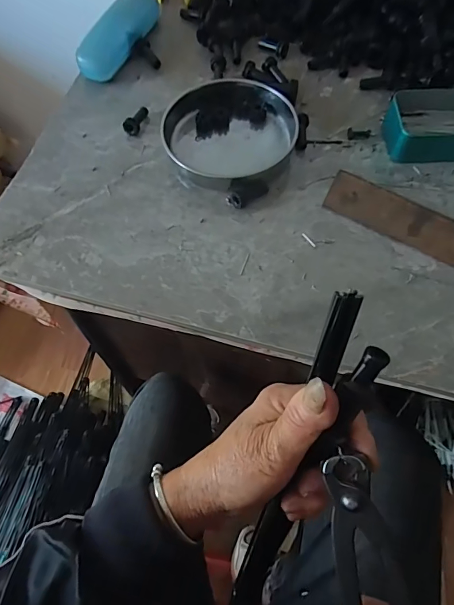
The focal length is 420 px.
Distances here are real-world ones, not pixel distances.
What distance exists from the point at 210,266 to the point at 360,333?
0.15m

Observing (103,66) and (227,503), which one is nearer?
(227,503)

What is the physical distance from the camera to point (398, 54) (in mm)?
514

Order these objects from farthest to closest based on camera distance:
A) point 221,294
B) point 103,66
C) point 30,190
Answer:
point 103,66 → point 30,190 → point 221,294

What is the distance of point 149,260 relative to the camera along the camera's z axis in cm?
40.3

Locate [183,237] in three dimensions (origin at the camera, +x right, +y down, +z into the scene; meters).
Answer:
(-0.043, -0.063, 0.416)

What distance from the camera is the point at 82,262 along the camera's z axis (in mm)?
400

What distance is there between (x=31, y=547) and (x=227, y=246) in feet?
0.96

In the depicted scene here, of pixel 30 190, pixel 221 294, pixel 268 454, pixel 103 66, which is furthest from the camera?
pixel 103 66

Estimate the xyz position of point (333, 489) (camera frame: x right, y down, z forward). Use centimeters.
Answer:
(6.0, 10.7, 23.2)

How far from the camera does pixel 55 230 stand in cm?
41.9

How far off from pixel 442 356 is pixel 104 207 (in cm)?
35.1

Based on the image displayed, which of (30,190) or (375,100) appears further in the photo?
(375,100)

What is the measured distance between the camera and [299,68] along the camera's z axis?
0.54 m

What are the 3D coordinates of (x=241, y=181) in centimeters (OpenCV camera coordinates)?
(1.4, -12.4, 43.8)

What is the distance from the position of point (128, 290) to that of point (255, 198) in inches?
6.40

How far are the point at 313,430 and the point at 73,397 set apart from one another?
0.90 metres

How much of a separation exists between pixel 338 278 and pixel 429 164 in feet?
0.59

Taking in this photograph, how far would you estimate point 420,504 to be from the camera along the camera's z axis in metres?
0.44

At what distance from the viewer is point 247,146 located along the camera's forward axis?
1.568ft

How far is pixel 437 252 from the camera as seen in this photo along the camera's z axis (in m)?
0.41

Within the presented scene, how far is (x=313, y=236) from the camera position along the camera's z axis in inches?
16.44
